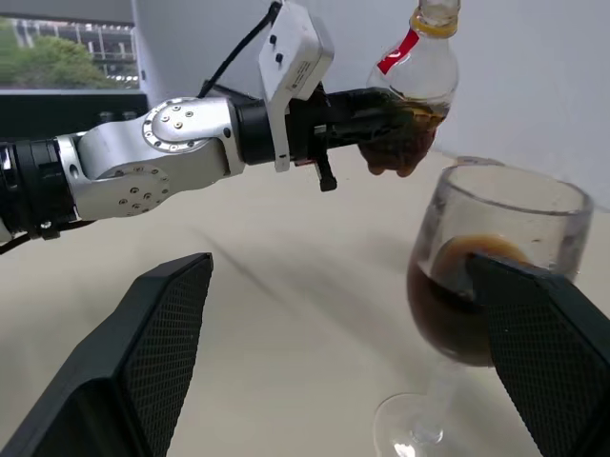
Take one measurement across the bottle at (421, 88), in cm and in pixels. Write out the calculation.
True size ≈ 6.4 cm
Endpoints: (369, 80), (454, 93)
Apparent size = √((454 − 369)² + (93 − 80)²) = 86 px
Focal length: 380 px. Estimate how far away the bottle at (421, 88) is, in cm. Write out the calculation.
Distance from the camera = focal length × true size ÷ apparent size = 380 × 6.4 ÷ 86 = 28.3 cm
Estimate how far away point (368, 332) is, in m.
0.287
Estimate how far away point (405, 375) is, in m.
0.253
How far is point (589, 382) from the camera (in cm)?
6.1
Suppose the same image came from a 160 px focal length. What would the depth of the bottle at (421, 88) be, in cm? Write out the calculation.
Distance from the camera = focal length × true size ÷ apparent size = 160 × 6.4 ÷ 86 = 11.9 cm
